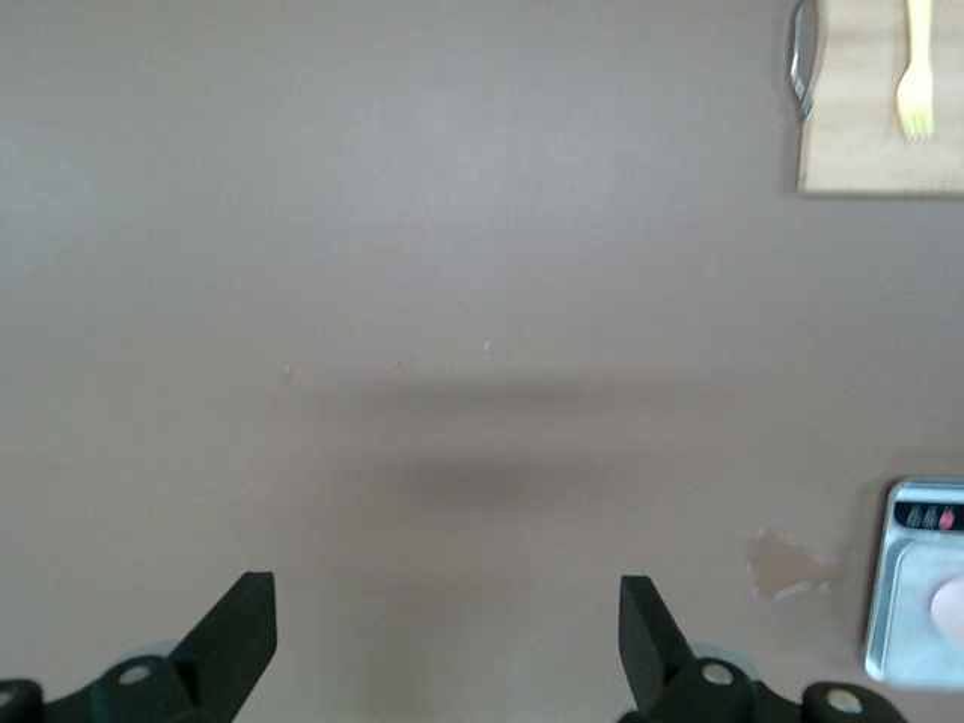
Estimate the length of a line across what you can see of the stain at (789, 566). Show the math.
True size ≈ 5.9 cm
Opposite edges: (774, 599), (799, 545)
Apparent size = √((799 - 774)² + (599 - 545)²) = 60 px
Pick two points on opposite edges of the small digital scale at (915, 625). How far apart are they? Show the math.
True size ≈ 20.0 cm
Opposite edges: (914, 478), (914, 686)
Apparent size = 686 - 478 = 208 px
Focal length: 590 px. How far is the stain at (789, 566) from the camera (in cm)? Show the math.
Distance from the camera = focal length × true size / apparent size = 590 × 5.9 / 60 = 58.0 cm
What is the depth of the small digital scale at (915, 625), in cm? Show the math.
Distance from the camera = focal length × true size / apparent size = 590 × 20.0 / 208 = 56.7 cm
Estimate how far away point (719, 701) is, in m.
0.097
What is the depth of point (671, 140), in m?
0.492
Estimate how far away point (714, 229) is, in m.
0.505
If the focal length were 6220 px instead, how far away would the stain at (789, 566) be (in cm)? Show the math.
Distance from the camera = focal length × true size / apparent size = 6220 × 5.9 / 60 = 611.6 cm
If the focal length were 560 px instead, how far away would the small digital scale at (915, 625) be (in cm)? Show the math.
Distance from the camera = focal length × true size / apparent size = 560 × 20.0 / 208 = 53.8 cm
